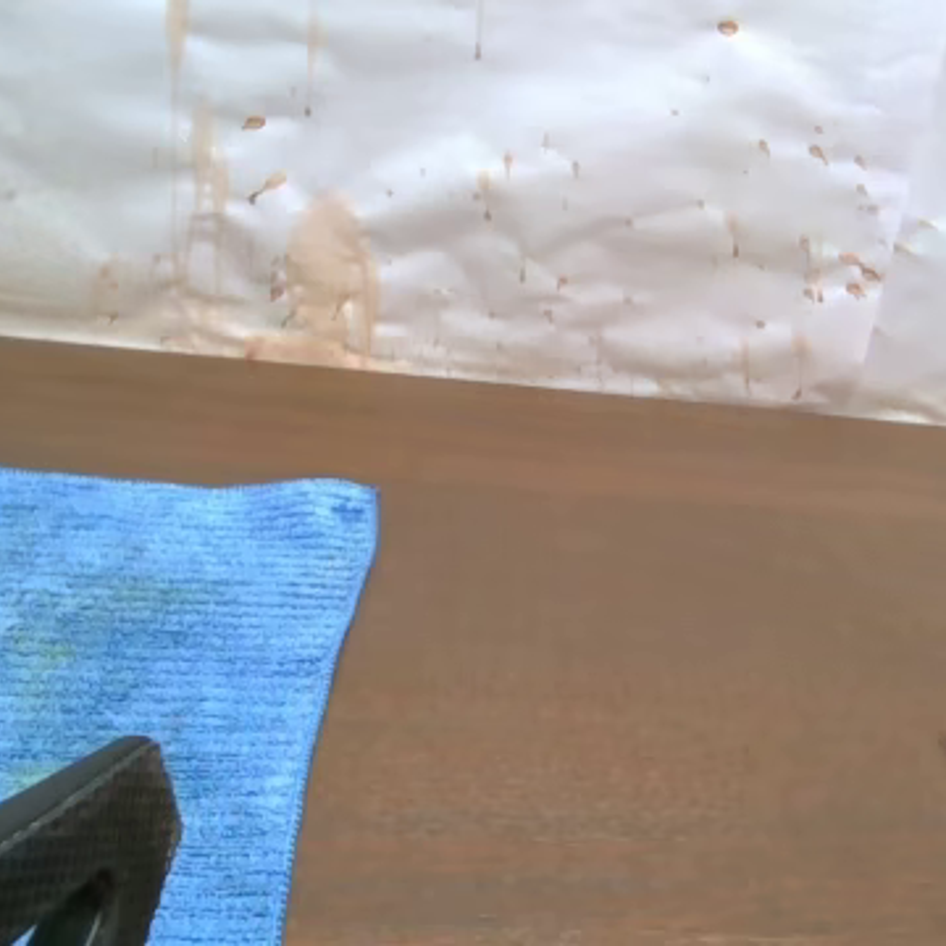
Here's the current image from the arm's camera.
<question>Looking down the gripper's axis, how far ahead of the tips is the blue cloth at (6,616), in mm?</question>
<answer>199 mm or so.</answer>
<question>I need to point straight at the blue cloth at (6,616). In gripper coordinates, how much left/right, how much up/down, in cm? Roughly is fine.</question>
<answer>Shift 24 cm left and 13 cm down.</answer>
